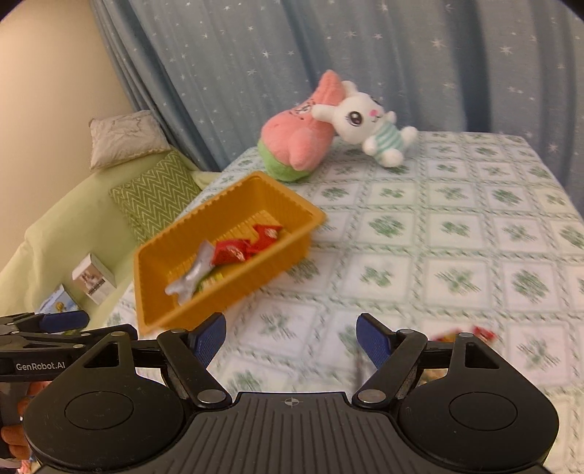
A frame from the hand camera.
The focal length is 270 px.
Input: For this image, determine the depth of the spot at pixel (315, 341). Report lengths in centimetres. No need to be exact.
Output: approx. 28 cm
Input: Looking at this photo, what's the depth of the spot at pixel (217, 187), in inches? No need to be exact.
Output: approx. 25 in
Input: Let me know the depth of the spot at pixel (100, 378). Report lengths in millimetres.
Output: approx. 54 mm
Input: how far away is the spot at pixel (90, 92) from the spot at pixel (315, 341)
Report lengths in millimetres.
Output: approx. 1783 mm
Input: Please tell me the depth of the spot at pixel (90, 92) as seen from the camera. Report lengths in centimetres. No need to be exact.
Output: approx. 107 cm
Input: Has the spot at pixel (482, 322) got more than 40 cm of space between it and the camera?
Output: no
